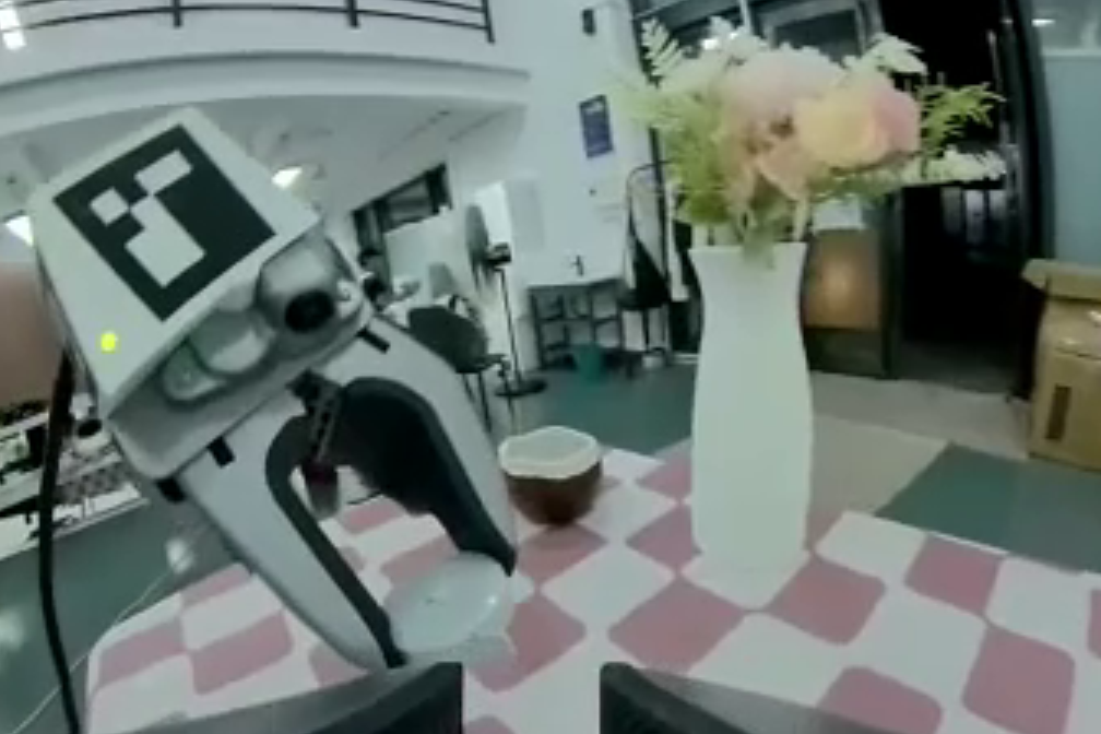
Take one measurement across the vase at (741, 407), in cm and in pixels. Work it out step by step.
True size ≈ 8.2 cm
Endpoints: (696, 407), (811, 407)
Apparent size = 811 - 696 = 115 px
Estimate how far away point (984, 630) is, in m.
0.245
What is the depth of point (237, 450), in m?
0.150
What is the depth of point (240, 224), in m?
0.141
